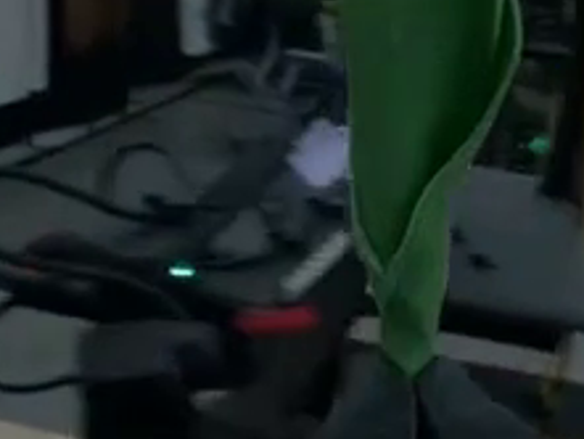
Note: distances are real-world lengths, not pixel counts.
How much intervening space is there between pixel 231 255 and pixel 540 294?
359mm

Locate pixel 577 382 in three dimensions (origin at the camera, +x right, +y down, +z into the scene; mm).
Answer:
(952, 541, 2780)

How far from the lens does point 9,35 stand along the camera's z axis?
12.774ft

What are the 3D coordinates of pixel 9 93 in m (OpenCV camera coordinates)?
(-1.283, -0.570, 3.961)

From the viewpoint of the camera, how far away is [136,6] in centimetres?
481.8

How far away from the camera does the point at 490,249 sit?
3.489 feet

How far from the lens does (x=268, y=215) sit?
109.8 centimetres

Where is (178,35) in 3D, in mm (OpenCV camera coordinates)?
(-692, -1128, 5328)

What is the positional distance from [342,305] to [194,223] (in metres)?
0.49

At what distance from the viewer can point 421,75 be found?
0.10 meters

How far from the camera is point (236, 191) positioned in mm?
1187

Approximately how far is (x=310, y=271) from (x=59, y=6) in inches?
150.45

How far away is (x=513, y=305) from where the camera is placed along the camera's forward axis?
36.22 inches

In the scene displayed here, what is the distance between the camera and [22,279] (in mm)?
1048

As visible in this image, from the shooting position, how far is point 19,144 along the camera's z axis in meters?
4.11

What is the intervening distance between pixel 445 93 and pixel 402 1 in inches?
0.48
